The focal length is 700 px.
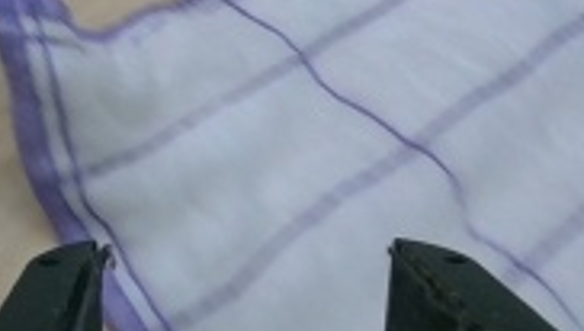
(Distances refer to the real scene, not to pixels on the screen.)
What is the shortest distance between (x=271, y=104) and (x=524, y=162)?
72mm

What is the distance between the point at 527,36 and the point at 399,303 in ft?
0.518

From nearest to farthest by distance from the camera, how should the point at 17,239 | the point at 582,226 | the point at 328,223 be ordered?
the point at 17,239
the point at 328,223
the point at 582,226

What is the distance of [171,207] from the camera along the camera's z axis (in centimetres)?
16.5

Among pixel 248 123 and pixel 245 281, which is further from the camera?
pixel 248 123

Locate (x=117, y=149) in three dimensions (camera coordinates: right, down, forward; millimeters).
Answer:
(-44, -4, 171)

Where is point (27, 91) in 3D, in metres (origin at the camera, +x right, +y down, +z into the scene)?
(-0.067, -0.019, 0.172)

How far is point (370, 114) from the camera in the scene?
19.9 cm

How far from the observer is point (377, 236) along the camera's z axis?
17.6 centimetres

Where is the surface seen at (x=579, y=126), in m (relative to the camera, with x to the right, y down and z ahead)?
(0.081, -0.010, 0.217)

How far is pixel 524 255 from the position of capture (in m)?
0.184

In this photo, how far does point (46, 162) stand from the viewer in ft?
0.535

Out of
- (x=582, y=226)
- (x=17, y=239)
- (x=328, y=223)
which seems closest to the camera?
(x=17, y=239)

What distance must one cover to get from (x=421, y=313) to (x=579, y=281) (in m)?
0.108

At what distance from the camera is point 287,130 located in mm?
188

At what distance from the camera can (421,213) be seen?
0.183 metres

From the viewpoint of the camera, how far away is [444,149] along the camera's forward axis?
19.8cm

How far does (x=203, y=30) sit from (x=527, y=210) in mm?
101

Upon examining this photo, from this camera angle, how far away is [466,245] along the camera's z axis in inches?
7.14

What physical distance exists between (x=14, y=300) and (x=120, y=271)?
7.3 centimetres

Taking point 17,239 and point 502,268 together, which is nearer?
point 17,239

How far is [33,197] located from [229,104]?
2.29 inches

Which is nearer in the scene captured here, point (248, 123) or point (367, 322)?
point (367, 322)
